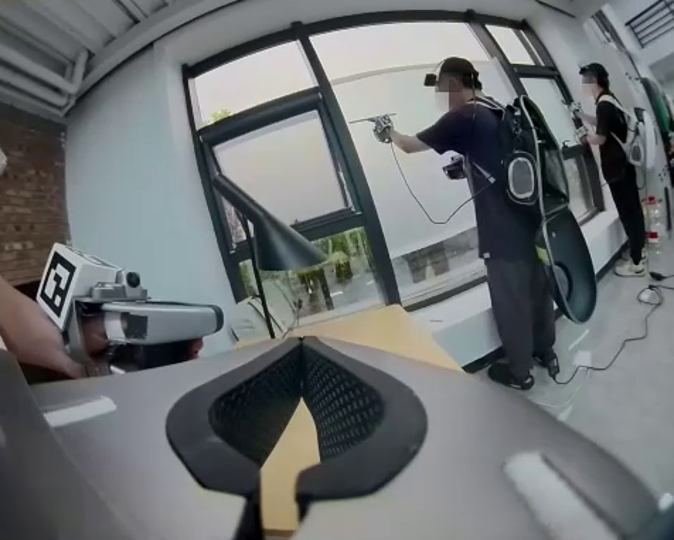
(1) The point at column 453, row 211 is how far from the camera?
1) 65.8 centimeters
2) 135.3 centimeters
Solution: 2)
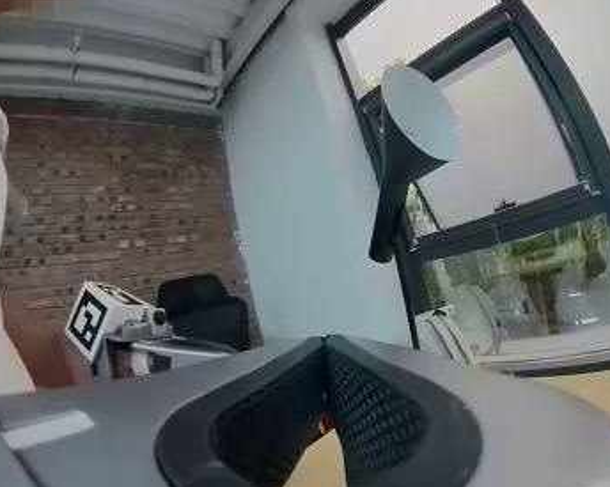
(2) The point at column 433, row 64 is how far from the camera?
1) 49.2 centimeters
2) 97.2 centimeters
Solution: 2)
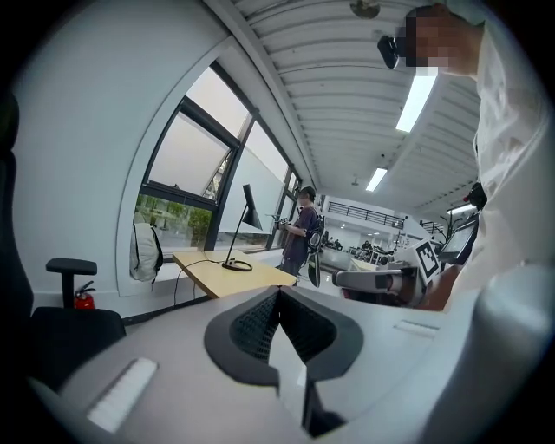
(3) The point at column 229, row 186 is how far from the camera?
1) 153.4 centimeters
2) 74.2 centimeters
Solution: 1)
